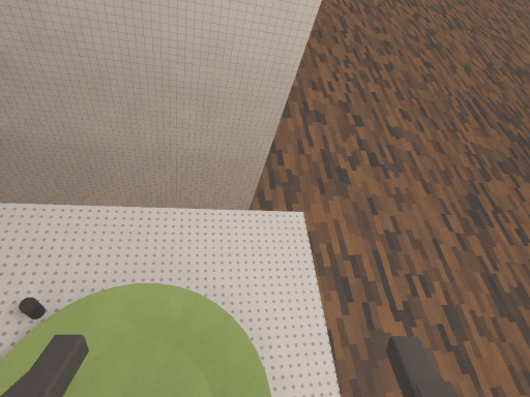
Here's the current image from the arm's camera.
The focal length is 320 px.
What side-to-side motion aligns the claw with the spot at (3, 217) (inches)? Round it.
12 in to the left

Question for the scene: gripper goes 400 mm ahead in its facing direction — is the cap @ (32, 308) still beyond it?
nope

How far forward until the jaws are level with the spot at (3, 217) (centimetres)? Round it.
27 cm

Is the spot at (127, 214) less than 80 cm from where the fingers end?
yep

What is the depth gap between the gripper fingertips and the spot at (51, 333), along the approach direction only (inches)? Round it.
6 in

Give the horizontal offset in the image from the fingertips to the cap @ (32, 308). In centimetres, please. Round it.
22 cm to the left

